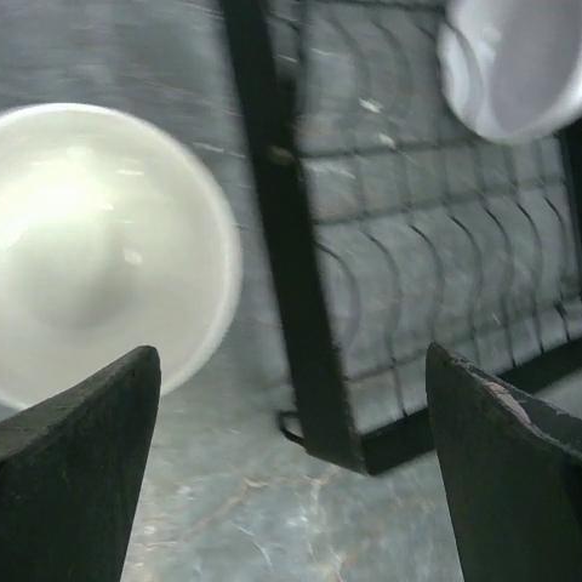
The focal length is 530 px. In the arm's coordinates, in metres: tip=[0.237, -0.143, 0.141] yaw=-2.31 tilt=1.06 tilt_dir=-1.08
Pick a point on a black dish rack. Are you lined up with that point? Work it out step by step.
Black dish rack: pixel (451, 239)
Spot straight below the gripper: (199, 352)
Gap right in the image ~ 0.202 m
Gap up in the image ~ 0.073 m
Image right, in the arm's axes = (cos(yaw), sin(yaw)) = (cos(-2.31), sin(-2.31)) = (-0.674, -0.739)
Image up, in the arm's axes = (-sin(yaw), cos(yaw)) = (0.739, -0.674)
Move = gap right * image right + gap up * image up = 0.202 * (-0.674, -0.739) + 0.073 * (0.739, -0.674) = (-0.082, -0.198) m
Goal = tip + move = (0.237, -0.143) + (-0.082, -0.198) = (0.155, -0.341) m
Distance to move = sqrt((-0.082)**2 + (-0.198)**2) = 0.214 m
Lined up (within 0.02 m)? 0.214 >= 0.02, so no
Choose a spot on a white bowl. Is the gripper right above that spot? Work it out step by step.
White bowl: pixel (530, 51)
Spot straight below the gripper: (199, 352)
Gap right in the image ~ 0.205 m
Gap up in the image ~ 0.180 m
Image right, in the arm's axes = (cos(yaw), sin(yaw)) = (cos(-2.31), sin(-2.31)) = (-0.674, -0.739)
Image up, in the arm's axes = (-sin(yaw), cos(yaw)) = (0.739, -0.674)
Move = gap right * image right + gap up * image up = 0.205 * (-0.674, -0.739) + 0.180 * (0.739, -0.674) = (-0.005, -0.273) m
Goal = tip + move = (0.237, -0.143) + (-0.005, -0.273) = (0.232, -0.416) m
Distance to move = sqrt((-0.005)**2 + (-0.273)**2) = 0.273 m
Lined up (within 0.02 m)? 0.273 >= 0.02, so no
